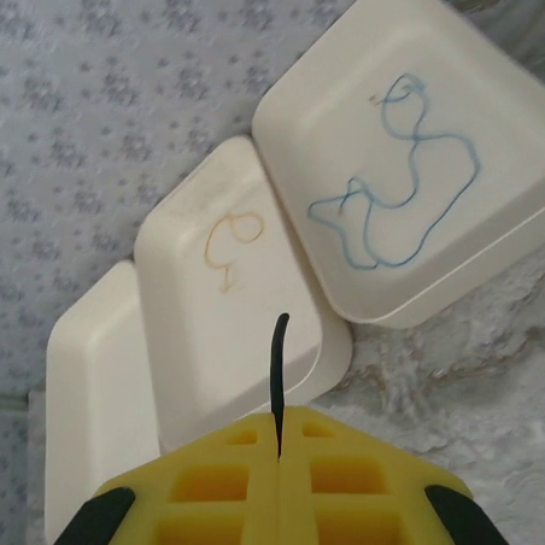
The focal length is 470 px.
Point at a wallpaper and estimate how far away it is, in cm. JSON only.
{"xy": [58, 93], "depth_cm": 54.3}
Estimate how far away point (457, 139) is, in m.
0.499
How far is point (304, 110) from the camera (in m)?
0.636
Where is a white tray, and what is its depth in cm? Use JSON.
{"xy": [334, 123], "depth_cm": 62.0}
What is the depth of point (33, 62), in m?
0.509
